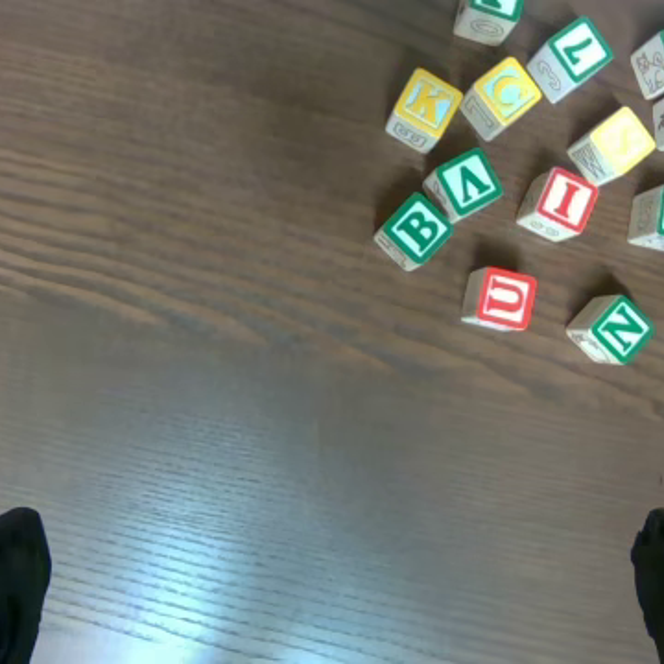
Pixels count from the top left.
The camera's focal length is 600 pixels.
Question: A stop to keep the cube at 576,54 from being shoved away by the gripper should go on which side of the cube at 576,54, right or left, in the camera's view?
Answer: Right.

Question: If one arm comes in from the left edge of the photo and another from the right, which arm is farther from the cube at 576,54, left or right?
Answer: Left.

